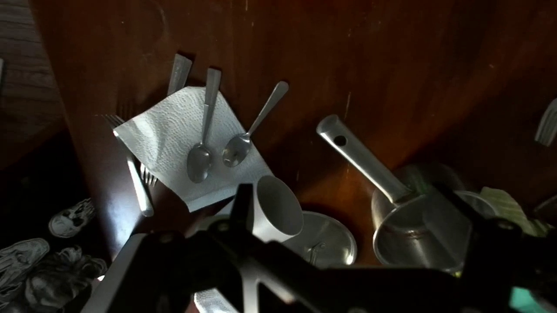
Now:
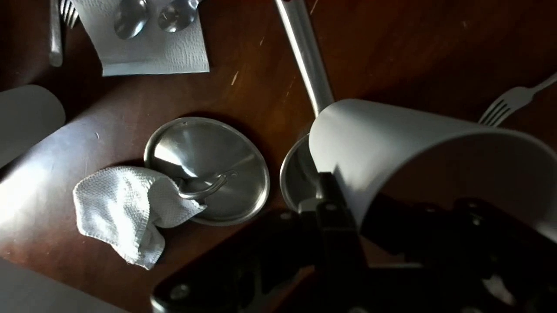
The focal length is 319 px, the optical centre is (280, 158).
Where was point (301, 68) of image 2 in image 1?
[367, 174]
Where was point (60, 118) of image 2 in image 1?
hidden
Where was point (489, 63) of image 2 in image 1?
[527, 86]
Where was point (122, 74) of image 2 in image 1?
[205, 206]
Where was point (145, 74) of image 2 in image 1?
[223, 198]
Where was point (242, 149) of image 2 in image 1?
[322, 223]
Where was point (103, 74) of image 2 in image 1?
[190, 210]
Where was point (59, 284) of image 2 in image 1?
out of view
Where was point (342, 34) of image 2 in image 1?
[381, 112]
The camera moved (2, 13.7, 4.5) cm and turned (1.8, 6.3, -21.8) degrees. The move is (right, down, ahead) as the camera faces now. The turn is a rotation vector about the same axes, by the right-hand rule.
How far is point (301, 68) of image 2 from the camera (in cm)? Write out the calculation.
Match in image 1: (367, 174)
Lens distortion: small
With the camera's turn undone = (367, 174) rotated by (-1.8, -6.3, 21.8) degrees = (318, 207)
Shift in y = 207 - 68 = 139 px
Pixels from centre = 207 - 158 = 49 px
Depth = (focal length · move down - pixels from centre · move ahead) / shift = (319 · 13.7 - 49 · 4.5) / 139 = (4370.3 - 220.5) / 139 = 4149.8 / 139 = 29.9 cm
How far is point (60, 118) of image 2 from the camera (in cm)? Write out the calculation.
Match in image 1: hidden, so can't triangulate
Depth by eye ≈ 46.1 cm
